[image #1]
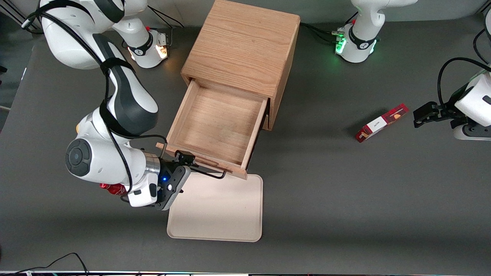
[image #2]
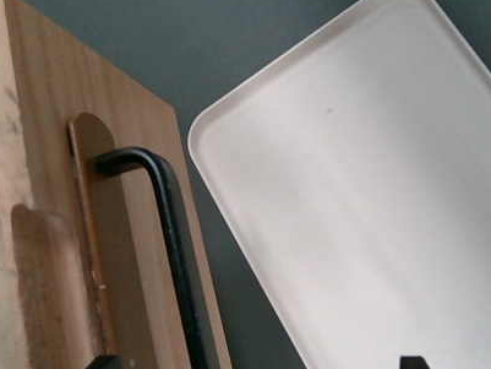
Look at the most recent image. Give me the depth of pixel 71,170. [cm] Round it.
Its depth is about 19 cm.
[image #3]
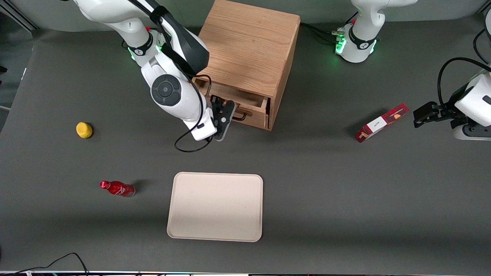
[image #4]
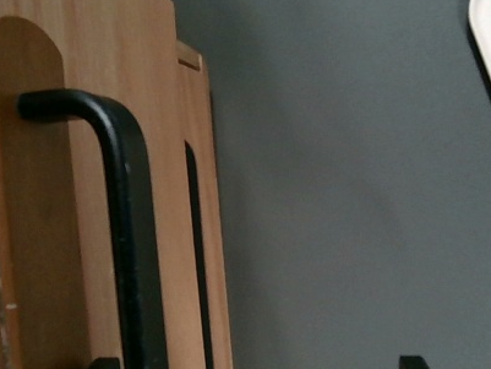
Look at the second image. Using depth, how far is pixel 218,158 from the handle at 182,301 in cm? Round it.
I get 30 cm.
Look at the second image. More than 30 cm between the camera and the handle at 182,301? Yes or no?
no
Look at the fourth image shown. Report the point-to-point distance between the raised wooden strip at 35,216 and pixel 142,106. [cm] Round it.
9 cm
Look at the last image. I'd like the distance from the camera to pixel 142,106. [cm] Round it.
Roughly 23 cm.
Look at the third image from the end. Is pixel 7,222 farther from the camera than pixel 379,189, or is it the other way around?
The farther one is pixel 379,189.
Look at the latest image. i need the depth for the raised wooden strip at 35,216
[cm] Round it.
That's 15 cm.
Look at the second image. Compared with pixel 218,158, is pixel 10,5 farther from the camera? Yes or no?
no
